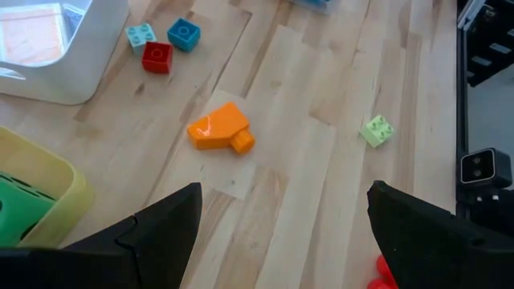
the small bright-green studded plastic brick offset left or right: 15 cm to the right
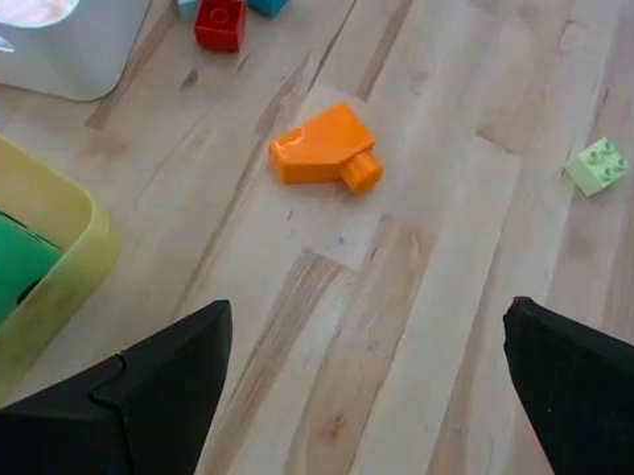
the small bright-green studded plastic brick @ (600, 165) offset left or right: 20 cm to the right
